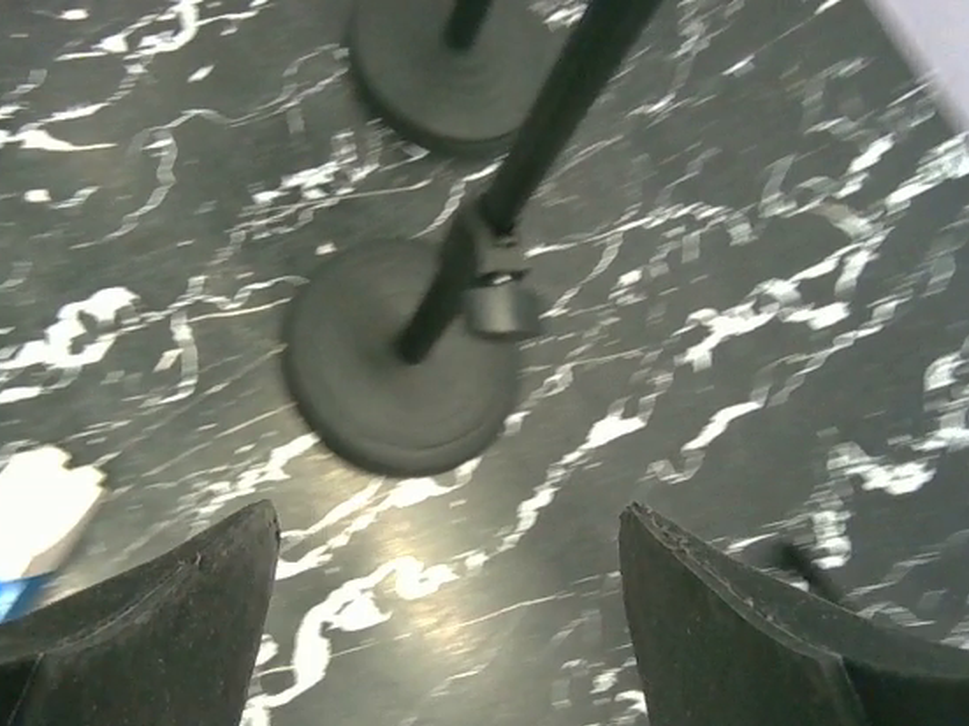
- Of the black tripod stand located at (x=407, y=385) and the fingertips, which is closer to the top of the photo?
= the black tripod stand located at (x=407, y=385)
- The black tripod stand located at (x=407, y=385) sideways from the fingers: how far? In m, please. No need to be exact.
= left 0.02
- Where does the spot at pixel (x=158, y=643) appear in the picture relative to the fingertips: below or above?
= below
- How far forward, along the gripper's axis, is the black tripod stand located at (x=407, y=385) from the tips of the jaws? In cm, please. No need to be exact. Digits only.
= 14
